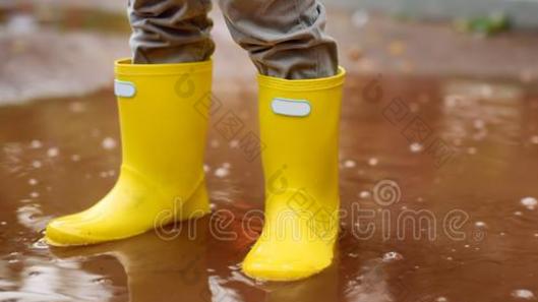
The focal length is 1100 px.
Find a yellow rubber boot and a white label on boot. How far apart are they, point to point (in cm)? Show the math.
Yellow rubber boot: at (297, 176), depth ≈ 123.1 cm
White label on boot: at (291, 107), depth ≈ 120.0 cm
Gap in the image plane ≈ 7.5 cm
Depth gap = 123.1 - 120.0 = 3.1 cm
Total distance = sqrt(gap in the image plane^2 + depth gap^2) = sqrt(7.5^2 + 3.1^2) = 8.1 cm
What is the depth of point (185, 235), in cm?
131.9
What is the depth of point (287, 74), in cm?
120.0
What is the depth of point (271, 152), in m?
1.24
